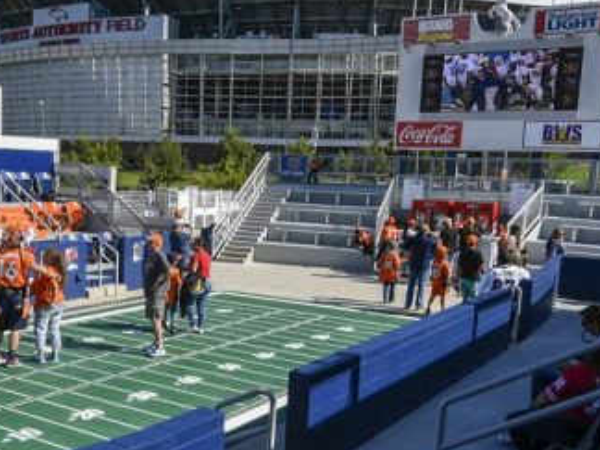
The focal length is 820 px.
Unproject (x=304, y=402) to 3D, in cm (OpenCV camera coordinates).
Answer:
(3, 167, 772)

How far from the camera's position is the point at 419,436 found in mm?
9639

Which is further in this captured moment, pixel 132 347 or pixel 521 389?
pixel 132 347

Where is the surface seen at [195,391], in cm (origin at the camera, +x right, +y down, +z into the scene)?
(-153, 243, 1180)

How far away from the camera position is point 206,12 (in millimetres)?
78740

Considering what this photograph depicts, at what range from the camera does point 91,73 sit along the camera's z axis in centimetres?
7221

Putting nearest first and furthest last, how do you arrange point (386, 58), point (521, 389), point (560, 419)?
1. point (560, 419)
2. point (521, 389)
3. point (386, 58)

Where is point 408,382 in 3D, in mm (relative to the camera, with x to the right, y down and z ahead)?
(1327, 1981, 10506)

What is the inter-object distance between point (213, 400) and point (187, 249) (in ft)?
23.9

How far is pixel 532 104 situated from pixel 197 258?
749 inches

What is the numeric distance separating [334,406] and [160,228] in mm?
23560

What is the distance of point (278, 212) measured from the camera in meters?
32.4

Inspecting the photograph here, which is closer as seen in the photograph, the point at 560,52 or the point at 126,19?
the point at 560,52

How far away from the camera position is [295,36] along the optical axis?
7511 cm

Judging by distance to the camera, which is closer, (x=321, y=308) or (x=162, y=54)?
(x=321, y=308)

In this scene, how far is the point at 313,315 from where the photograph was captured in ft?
63.1

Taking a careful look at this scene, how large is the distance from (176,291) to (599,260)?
40.7ft

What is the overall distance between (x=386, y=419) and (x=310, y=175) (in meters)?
26.5

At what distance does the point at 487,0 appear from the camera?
73.9 meters

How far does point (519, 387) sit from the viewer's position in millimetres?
11943

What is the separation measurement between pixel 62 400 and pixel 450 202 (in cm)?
2251

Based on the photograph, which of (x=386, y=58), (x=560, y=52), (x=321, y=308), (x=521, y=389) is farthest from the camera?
(x=386, y=58)

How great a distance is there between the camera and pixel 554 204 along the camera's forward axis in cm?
3182
